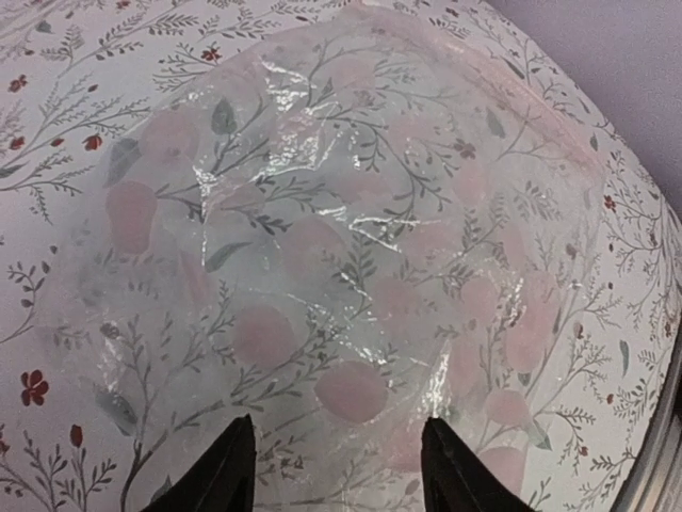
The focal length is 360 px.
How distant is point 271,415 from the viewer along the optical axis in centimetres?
13.8

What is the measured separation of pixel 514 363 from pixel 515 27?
0.40 meters

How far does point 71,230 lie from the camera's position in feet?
0.47

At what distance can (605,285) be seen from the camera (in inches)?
8.60

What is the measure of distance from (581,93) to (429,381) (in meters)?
0.38

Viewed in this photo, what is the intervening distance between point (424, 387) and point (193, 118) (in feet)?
0.61

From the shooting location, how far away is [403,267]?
0.18 meters

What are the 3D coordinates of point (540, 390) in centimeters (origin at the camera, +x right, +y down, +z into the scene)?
(11.4, 7.9, 17.3)

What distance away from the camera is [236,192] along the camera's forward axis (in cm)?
17.3

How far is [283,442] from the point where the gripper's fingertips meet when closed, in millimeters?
54

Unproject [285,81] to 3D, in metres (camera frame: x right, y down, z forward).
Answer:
(-0.033, -0.106, 0.210)

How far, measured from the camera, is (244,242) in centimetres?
16.4

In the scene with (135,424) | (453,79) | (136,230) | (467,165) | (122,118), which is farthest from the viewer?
(453,79)

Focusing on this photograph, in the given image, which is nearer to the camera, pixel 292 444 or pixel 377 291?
pixel 292 444

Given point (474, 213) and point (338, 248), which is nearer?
point (338, 248)

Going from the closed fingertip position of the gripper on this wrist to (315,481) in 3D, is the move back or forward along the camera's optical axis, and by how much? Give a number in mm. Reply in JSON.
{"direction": "forward", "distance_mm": 37}

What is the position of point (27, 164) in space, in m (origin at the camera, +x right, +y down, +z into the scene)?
(-0.173, -0.048, 0.147)

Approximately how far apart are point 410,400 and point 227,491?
10.2 centimetres

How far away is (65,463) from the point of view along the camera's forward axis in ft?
0.34

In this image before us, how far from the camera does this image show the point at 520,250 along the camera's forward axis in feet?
0.68

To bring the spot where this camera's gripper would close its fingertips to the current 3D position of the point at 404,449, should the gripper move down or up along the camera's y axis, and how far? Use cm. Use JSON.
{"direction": "down", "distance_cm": 3.7}

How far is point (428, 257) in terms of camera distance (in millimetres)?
186

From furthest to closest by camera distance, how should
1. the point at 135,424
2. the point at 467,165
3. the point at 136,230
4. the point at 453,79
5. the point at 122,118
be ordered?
1. the point at 453,79
2. the point at 467,165
3. the point at 122,118
4. the point at 136,230
5. the point at 135,424

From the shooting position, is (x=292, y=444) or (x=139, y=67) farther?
(x=139, y=67)

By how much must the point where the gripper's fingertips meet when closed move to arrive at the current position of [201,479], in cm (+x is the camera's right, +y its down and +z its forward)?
(-2.8, -0.5, -3.2)

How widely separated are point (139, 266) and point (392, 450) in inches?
5.51

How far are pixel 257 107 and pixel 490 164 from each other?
156 mm
